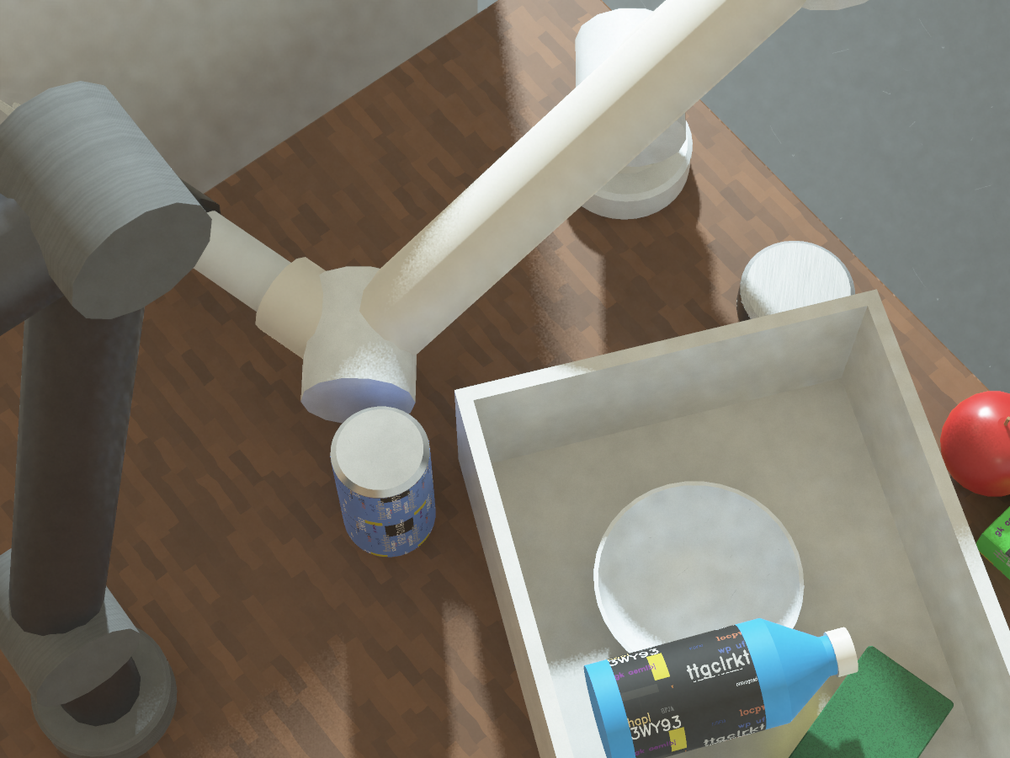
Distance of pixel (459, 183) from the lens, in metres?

1.52 m

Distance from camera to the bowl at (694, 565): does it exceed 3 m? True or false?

false

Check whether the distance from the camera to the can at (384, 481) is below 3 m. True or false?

true

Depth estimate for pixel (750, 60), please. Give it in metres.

2.50 m

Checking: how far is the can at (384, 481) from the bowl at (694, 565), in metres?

0.24 m

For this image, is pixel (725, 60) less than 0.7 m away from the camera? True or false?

false

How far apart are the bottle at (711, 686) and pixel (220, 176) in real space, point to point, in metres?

0.77 m

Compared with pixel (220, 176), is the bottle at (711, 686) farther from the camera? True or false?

false

